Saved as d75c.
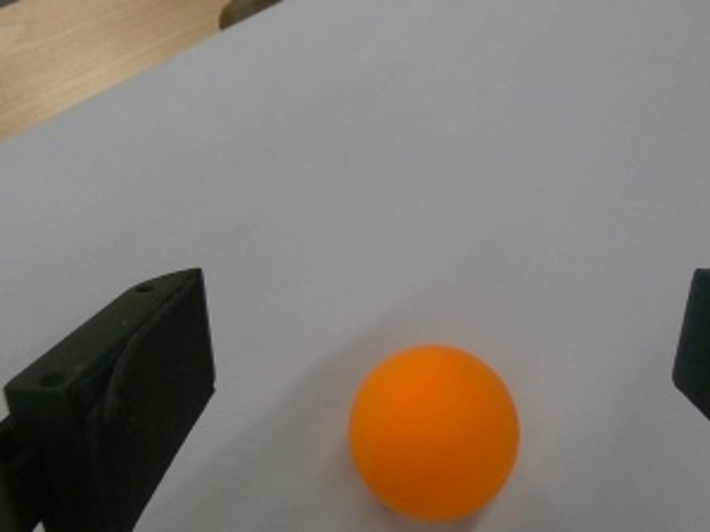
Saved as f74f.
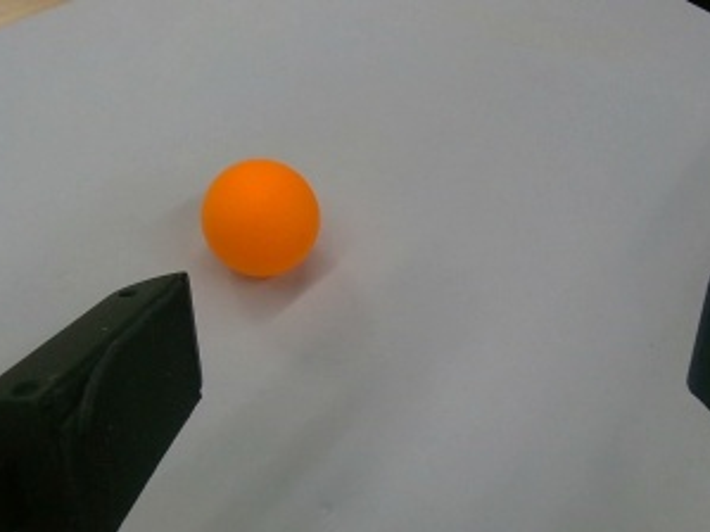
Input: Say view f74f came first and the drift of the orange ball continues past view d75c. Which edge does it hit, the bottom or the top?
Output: the bottom
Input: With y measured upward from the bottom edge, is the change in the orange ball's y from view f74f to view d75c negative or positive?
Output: negative
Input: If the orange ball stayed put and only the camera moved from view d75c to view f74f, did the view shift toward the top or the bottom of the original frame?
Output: the bottom
